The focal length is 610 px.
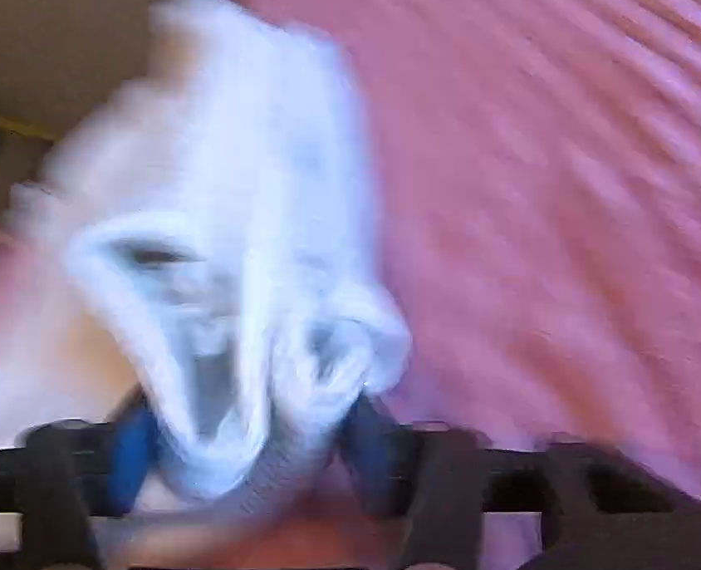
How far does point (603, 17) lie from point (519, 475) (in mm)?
159

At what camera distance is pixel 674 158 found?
14.5 cm

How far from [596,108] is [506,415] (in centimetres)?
9.2

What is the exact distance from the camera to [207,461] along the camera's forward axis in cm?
11.4

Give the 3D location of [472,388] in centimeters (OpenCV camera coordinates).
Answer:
(3.1, 2.6, 15.5)

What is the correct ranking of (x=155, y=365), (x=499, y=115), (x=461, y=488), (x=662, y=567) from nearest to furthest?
(x=662, y=567) → (x=461, y=488) → (x=155, y=365) → (x=499, y=115)

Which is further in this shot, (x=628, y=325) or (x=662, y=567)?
(x=628, y=325)

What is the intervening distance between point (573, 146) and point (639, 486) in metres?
0.115

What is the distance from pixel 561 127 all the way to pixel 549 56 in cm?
3.2

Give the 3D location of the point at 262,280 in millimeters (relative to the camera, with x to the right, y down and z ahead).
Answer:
(-19, -1, 136)

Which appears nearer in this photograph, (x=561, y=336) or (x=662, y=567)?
(x=662, y=567)

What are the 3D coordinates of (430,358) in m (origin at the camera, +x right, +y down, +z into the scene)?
(0.022, 0.020, 0.167)

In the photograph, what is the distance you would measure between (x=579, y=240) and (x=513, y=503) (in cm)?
8.7

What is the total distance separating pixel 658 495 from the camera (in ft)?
0.246

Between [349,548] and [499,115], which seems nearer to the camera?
[349,548]

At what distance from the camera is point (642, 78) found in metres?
0.161

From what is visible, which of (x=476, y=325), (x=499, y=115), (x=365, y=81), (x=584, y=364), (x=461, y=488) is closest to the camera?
(x=461, y=488)

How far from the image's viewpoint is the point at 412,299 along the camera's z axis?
0.180 m

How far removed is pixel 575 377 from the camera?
0.139 meters

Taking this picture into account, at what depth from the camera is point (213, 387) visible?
123 mm

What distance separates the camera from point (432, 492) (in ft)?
0.260

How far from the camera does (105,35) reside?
1622 mm

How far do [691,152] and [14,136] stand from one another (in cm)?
201.3
